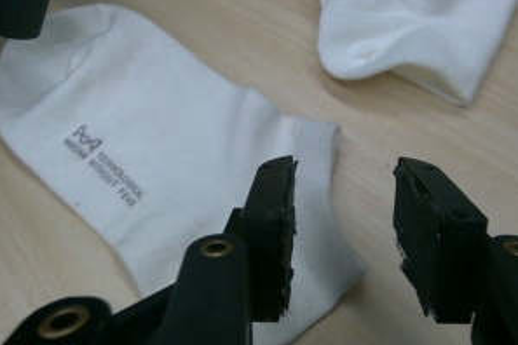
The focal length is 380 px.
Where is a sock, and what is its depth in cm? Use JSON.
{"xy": [143, 138], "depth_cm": 15.9}
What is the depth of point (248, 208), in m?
0.07
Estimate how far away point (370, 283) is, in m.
0.13
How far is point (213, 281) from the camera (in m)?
0.06
